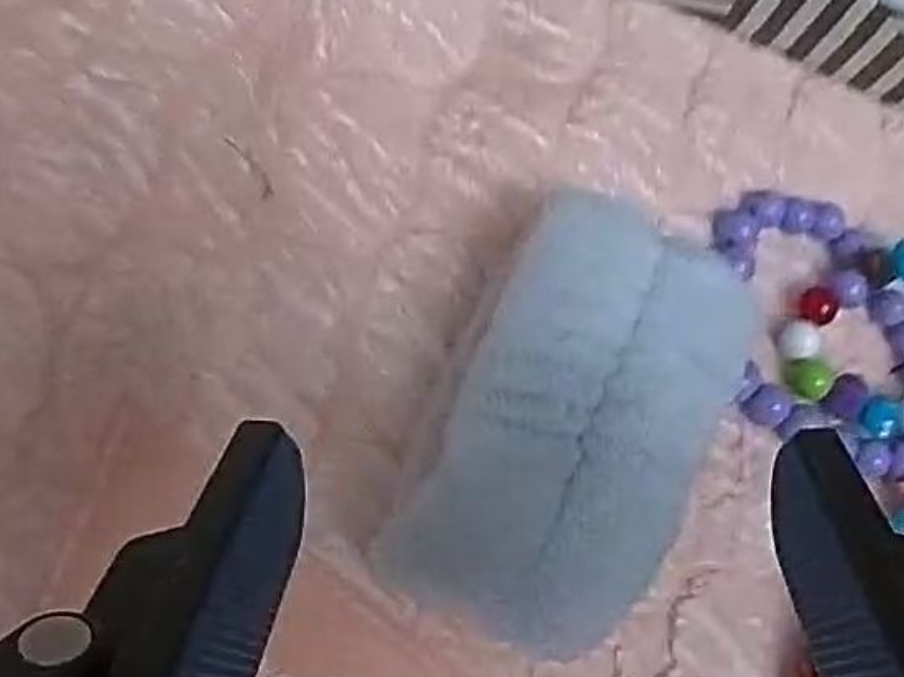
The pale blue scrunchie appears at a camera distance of 17 cm.
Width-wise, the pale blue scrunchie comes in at 4 cm.
